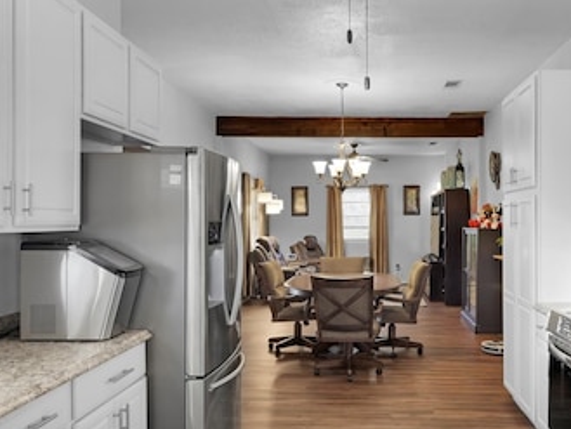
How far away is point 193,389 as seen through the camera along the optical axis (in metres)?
2.80

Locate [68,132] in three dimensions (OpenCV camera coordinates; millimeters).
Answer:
(-826, -313, 2531)

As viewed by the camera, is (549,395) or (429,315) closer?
(549,395)

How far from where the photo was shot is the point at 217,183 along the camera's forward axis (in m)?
2.98

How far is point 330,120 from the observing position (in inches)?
315

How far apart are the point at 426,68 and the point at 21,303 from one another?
4.11m

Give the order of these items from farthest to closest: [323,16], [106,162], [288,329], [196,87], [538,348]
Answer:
[288,329]
[196,87]
[323,16]
[538,348]
[106,162]

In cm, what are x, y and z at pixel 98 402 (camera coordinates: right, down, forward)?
(-66, 68, 230)

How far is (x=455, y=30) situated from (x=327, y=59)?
1.27m

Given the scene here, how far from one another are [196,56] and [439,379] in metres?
3.46

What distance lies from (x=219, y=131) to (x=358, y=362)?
3794 millimetres

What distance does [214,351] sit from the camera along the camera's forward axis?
2.89m

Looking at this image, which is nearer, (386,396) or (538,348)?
(538,348)

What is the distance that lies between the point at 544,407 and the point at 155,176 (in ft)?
8.31

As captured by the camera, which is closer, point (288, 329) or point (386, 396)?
point (386, 396)

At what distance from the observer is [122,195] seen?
2831 millimetres

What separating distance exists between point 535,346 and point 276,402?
6.46 feet

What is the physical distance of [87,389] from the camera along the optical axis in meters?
2.21

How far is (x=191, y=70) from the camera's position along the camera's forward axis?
5.94m

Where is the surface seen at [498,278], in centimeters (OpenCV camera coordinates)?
(252, 76, 687)

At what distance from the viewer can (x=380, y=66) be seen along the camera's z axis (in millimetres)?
5509

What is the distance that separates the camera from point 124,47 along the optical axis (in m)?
3.06

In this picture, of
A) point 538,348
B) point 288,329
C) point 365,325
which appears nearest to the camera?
point 538,348
